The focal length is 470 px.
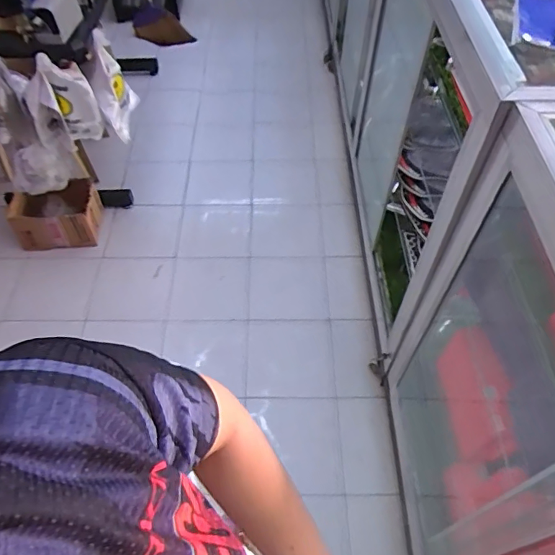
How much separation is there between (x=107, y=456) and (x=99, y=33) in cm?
177.7

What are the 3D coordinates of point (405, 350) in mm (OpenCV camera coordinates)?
(373, 214, 1390)

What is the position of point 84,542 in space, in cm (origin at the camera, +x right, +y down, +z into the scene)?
(-8.0, 11.0, 19.2)

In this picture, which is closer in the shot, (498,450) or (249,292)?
(498,450)

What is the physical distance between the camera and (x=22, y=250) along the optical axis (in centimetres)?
189.6

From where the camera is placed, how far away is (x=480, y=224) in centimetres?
89.1

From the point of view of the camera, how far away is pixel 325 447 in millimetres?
1538

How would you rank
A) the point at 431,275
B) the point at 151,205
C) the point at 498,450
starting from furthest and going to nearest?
the point at 151,205 > the point at 431,275 > the point at 498,450

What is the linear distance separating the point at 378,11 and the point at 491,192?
4.774ft

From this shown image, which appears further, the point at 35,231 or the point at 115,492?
the point at 35,231

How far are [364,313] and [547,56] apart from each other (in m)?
0.984

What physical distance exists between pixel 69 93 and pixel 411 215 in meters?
1.199

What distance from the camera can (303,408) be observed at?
1616 mm

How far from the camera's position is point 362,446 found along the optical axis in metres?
1.521

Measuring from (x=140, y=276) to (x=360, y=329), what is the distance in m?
0.915

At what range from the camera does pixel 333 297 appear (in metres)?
2.019

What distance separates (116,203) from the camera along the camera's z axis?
214.8cm

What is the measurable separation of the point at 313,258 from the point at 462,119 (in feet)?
3.487

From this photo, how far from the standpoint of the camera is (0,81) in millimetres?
1478

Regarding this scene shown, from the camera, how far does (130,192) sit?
2.125m

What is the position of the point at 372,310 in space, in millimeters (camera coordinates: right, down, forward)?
(359, 125, 1805)

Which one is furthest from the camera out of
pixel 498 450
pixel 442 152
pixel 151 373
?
pixel 442 152
